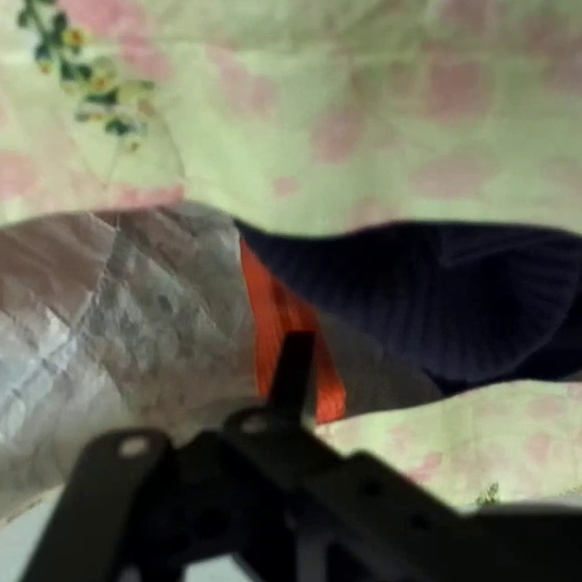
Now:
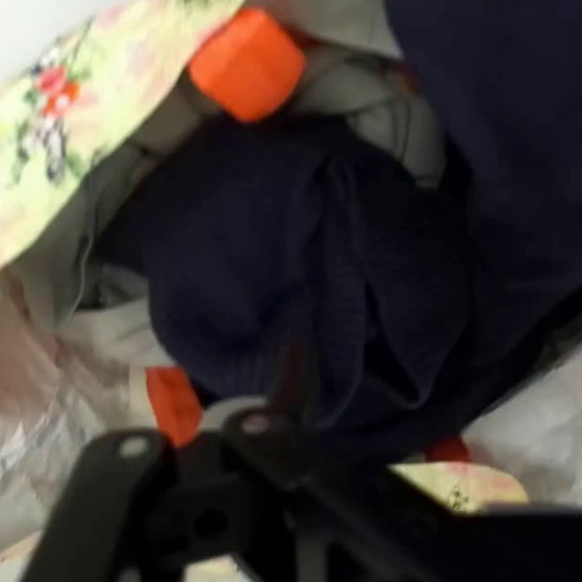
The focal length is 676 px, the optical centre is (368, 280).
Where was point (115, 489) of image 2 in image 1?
on the gripper
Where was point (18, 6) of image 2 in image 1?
out of view
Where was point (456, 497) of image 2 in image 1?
out of view
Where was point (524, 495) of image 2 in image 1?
out of view
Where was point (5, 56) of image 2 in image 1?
out of view
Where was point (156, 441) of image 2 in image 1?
on the gripper
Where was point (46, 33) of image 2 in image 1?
out of view
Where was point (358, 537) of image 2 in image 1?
on the gripper
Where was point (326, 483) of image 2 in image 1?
on the gripper
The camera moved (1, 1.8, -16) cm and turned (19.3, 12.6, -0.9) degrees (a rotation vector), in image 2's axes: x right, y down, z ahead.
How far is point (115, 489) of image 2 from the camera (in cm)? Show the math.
In image 1: it moves with the camera, so can't triangulate
Depth: about 9.7 cm
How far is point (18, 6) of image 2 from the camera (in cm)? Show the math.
In image 1: out of view, so can't triangulate
Depth: about 53.8 cm
